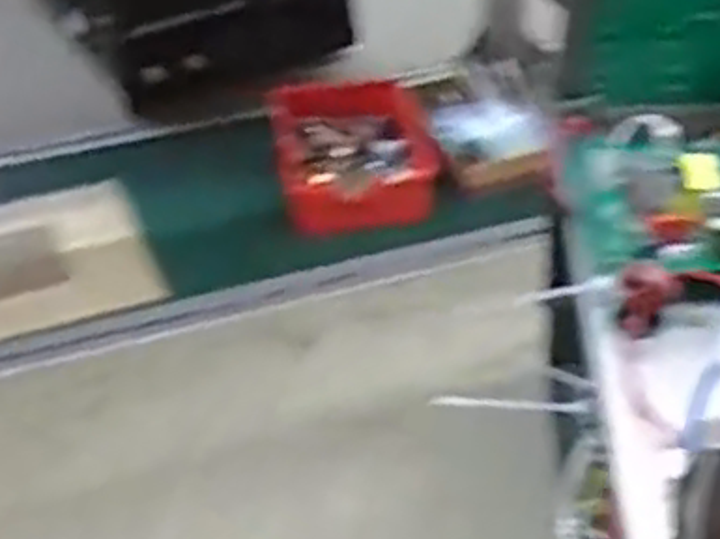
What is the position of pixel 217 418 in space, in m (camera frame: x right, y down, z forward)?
(-0.110, 0.117, 0.926)

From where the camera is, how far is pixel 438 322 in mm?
1000

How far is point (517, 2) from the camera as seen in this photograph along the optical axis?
135.2 cm

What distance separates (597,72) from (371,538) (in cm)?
34.5

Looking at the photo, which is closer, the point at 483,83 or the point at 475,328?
the point at 475,328

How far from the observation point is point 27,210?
1.137m

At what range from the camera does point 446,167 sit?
1119 millimetres

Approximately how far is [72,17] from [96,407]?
0.663m

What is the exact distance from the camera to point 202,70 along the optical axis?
1.314m

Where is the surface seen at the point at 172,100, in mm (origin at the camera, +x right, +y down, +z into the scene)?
(-201, -183, 1312)

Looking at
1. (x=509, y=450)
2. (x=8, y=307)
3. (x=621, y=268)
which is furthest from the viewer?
(x=8, y=307)

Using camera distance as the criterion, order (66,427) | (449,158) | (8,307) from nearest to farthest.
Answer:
(66,427)
(8,307)
(449,158)

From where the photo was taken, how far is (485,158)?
115.6cm

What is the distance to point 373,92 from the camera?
1216 mm

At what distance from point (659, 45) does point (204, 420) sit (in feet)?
1.476

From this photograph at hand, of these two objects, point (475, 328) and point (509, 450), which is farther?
point (475, 328)

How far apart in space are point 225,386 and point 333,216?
0.220 meters

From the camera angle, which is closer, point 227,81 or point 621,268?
point 621,268

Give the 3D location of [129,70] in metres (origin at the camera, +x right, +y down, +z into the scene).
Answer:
(-0.241, -0.210, 1.286)

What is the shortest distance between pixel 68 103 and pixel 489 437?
2.483 feet

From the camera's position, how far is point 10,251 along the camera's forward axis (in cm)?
107.4

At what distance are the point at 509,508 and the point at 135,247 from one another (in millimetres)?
477

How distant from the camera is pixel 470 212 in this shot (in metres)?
1.105
